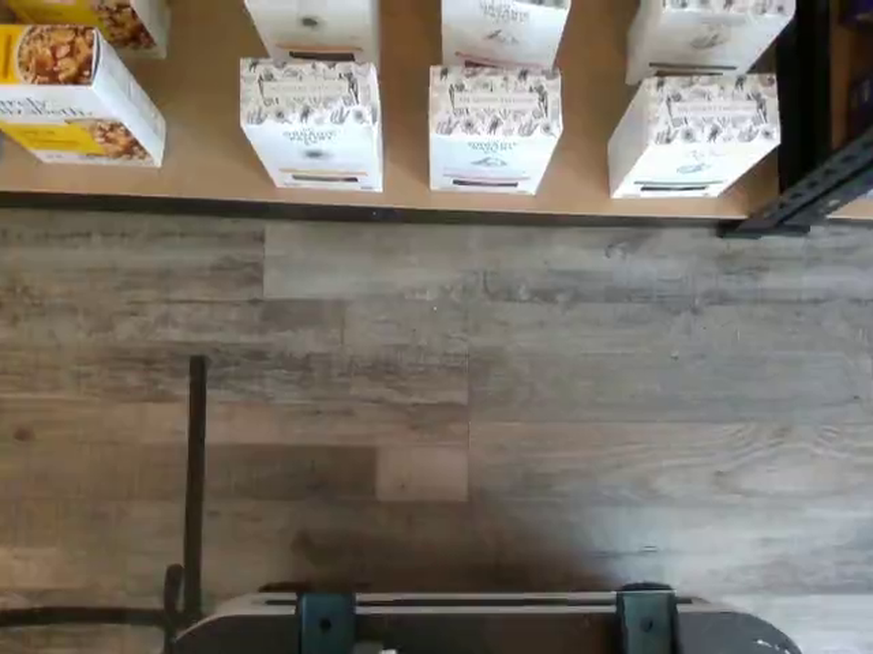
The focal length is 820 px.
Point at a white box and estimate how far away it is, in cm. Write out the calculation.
Location: (310, 116)
Edges: (242, 122), (381, 128)
Size in the image = sqrt((381 - 242)^2 + (128 - 122)^2) = 139 px
True size: about 12.5 cm
Depth = focal length * true size / size in the image = 820 * 12.5 / 139 = 73.7 cm
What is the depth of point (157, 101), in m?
0.93
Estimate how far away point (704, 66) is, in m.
0.90
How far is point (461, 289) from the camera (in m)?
0.99
